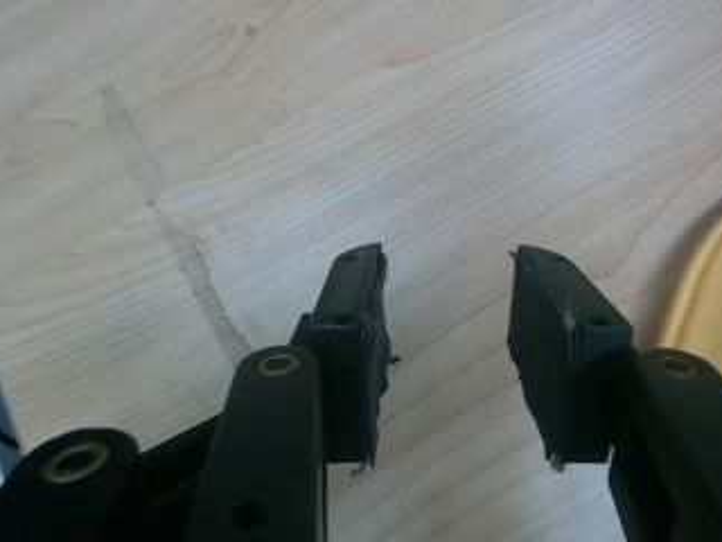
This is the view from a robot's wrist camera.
Tell me the distance from the viewpoint to the spot at column 650, row 423. Tell me briefly.
Somewhere near 6.0 cm.
Give an estimate of the distance between the spot at column 7, row 114 and the spot at column 481, row 55. Answer in a sentence.
My estimate is 19.3 cm.
What's the distance between the spot at column 474, row 387 and the spot at column 393, row 251? Answer in a sentence.
My estimate is 5.2 cm.
